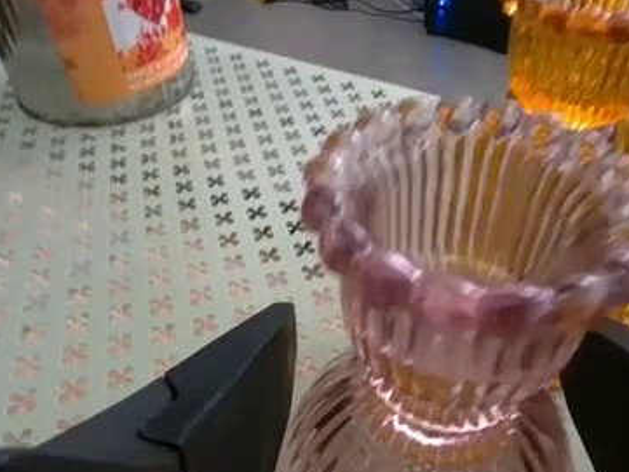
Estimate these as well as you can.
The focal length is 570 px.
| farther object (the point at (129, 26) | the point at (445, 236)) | The point at (129, 26). |
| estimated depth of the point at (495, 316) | 6 centimetres. |
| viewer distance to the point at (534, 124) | 8 centimetres. |
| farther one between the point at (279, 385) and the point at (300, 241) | The point at (300, 241). |
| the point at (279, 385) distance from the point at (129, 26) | 18 centimetres. |
